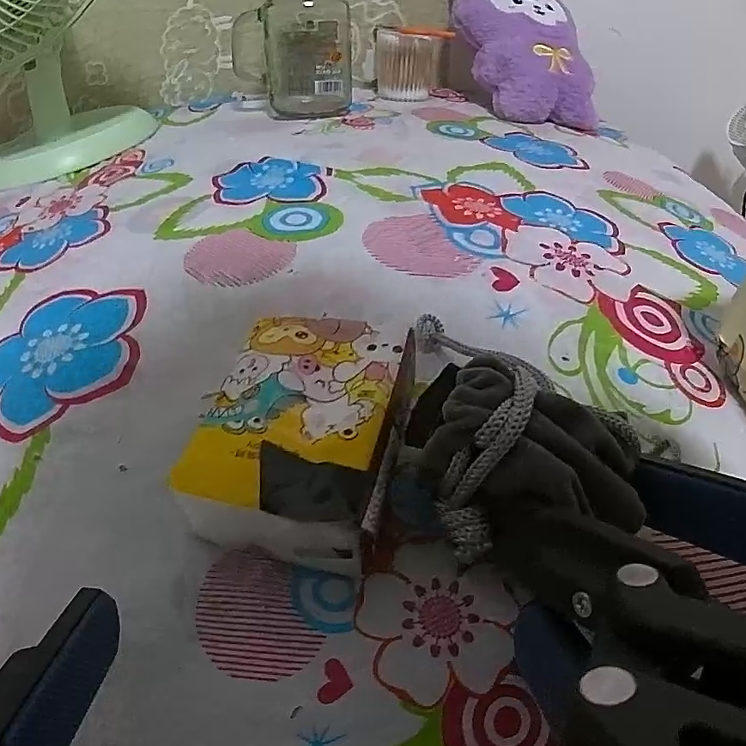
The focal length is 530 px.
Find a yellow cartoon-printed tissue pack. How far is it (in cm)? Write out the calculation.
Location: (287, 458)
Edges: (203, 407), (393, 453)
Size in pixels = √((393 - 203)² + (453 - 407)²) = 195 px
True size ≈ 5.0 cm
Distance = focal length × true size / size in pixels = 530 × 5.0 / 195 = 13.6 cm
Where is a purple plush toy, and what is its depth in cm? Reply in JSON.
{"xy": [530, 60], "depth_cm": 36.6}
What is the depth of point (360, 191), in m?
0.278
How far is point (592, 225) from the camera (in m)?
0.258
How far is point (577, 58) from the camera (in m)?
0.370
